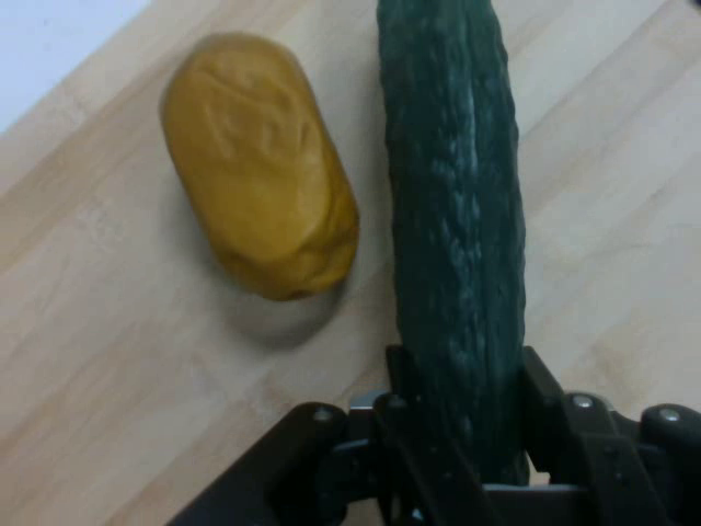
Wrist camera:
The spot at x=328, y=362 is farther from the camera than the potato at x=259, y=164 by 1.9 inches.
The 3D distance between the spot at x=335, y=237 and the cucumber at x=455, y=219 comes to 2.2 inches.
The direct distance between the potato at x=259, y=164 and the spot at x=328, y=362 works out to 3.2 inches.
